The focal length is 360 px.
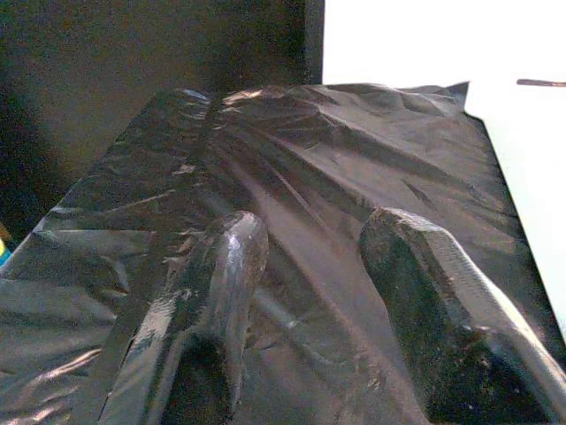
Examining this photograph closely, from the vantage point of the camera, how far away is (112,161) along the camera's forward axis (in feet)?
1.306

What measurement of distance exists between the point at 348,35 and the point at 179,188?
1.521ft

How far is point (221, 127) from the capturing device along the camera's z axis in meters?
0.457

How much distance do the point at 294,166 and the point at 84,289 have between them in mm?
228

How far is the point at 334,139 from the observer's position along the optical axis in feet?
1.428

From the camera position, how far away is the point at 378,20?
630 mm

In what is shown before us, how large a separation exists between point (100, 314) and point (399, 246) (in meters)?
0.235

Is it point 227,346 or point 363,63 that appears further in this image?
point 363,63

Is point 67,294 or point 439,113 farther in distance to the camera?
point 439,113

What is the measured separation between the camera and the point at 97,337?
0.231 metres

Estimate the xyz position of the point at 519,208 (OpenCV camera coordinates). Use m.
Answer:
(0.207, -0.001, 0.320)

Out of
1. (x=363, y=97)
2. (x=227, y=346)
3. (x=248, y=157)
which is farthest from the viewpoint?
(x=363, y=97)

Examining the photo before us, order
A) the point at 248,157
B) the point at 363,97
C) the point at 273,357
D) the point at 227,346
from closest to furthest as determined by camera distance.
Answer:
the point at 227,346, the point at 273,357, the point at 248,157, the point at 363,97

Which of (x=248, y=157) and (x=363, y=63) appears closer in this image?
(x=248, y=157)

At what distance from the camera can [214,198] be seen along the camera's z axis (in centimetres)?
34.6

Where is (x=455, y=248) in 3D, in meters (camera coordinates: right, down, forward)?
(0.033, 0.008, 0.071)

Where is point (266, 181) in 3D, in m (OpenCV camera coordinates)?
(-0.022, -0.028, 0.368)

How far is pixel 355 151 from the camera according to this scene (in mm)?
413

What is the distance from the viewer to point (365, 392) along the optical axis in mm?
204

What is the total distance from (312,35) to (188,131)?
33.0 cm

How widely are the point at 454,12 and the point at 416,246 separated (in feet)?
2.265

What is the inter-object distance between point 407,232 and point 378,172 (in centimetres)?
31.5

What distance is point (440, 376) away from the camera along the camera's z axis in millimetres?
63
